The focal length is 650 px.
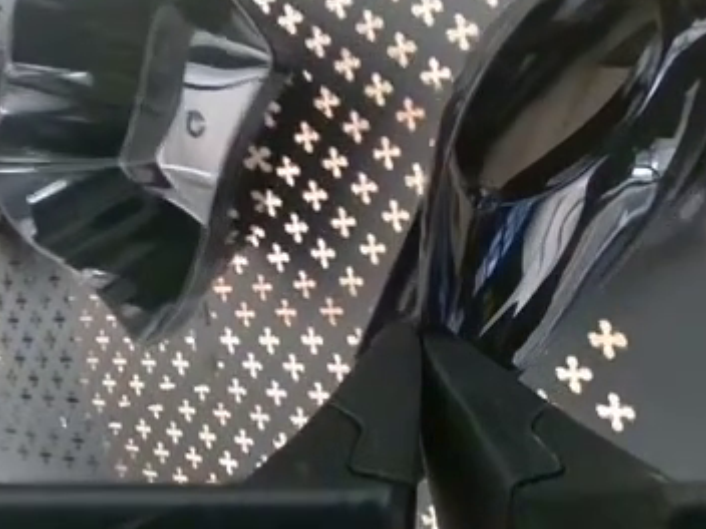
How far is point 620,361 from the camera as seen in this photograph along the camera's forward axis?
0.139 metres

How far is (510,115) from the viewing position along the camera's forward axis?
0.341 feet

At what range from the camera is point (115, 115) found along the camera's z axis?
19.8cm

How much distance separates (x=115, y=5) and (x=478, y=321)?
0.142m

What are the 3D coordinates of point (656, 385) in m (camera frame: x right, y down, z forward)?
(0.063, 0.025, 0.136)

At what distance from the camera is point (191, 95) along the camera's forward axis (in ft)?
0.616

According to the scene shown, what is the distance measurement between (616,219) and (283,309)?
105mm

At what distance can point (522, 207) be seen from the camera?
4.24 inches

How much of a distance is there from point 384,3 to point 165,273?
0.090 m

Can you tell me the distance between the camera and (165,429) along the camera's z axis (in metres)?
0.228

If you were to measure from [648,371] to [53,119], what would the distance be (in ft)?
0.571

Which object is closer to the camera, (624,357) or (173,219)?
(624,357)

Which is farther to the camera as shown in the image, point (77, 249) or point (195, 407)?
point (195, 407)

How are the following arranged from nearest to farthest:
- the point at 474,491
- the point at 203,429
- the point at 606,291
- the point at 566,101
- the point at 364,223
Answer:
1. the point at 474,491
2. the point at 566,101
3. the point at 606,291
4. the point at 364,223
5. the point at 203,429

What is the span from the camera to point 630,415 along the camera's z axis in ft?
0.460

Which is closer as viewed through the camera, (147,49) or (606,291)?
(606,291)

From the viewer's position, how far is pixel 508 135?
105mm

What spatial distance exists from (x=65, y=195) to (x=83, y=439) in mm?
111

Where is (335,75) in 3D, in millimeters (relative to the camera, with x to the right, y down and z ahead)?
(-4, -49, 167)

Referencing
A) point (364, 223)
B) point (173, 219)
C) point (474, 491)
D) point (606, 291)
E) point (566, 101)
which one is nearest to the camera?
point (474, 491)

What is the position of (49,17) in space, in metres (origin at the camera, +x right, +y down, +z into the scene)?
(-0.085, -0.070, 0.181)

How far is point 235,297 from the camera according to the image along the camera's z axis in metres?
0.201
